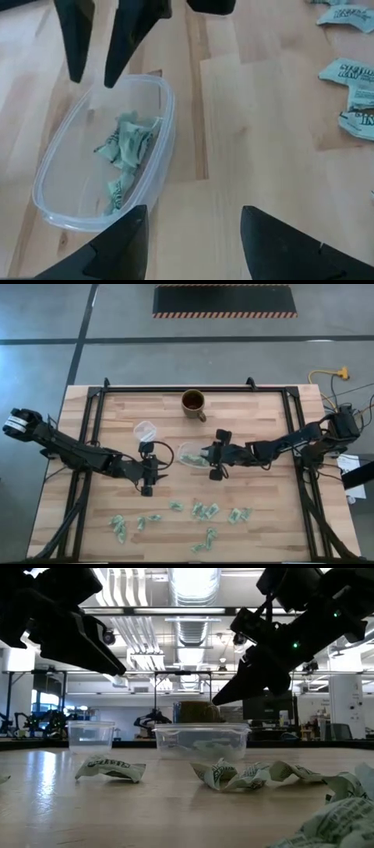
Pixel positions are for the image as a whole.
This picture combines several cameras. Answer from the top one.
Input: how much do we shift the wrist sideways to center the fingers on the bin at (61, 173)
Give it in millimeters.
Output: I'd say 118 mm left.
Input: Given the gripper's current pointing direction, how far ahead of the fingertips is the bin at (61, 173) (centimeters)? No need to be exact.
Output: Still 18 cm.
